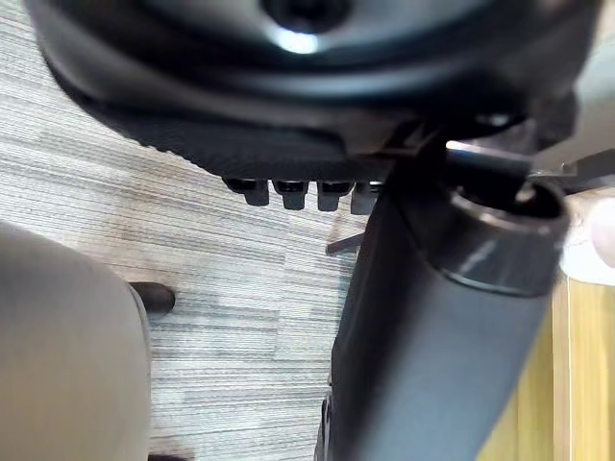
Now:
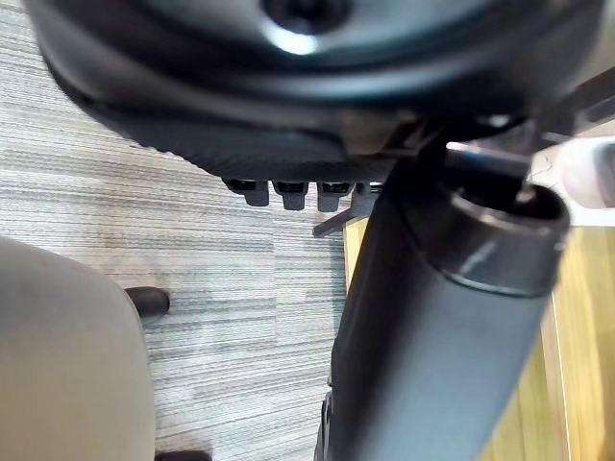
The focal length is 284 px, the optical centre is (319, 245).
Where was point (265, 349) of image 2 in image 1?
[262, 361]
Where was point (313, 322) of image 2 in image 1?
[314, 340]
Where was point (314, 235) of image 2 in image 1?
[327, 253]
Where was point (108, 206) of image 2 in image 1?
[131, 199]
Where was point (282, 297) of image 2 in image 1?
[286, 311]
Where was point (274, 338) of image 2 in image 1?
[272, 352]
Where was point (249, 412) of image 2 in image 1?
[236, 425]
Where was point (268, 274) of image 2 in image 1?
[276, 285]
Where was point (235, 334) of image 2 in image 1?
[234, 342]
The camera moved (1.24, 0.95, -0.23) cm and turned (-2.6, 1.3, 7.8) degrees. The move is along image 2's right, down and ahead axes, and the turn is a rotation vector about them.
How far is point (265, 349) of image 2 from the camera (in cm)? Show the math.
Match in image 1: (262, 361)
Lens distortion: small
With the camera's turn undone = (262, 361) rotated by (2.6, -1.3, -7.8) degrees = (272, 354)
Parallax in x = 272 - 265 = 7 px, too small to triangulate
Estimated depth: about 57.0 cm
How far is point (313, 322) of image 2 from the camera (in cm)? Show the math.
Match in image 1: (314, 340)
Lens distortion: small
With the camera's turn undone = (314, 340) rotated by (2.6, -1.3, -7.8) degrees = (320, 326)
Parallax in x = 320 - 313 = 7 px, too small to triangulate
Estimated depth: about 62.3 cm
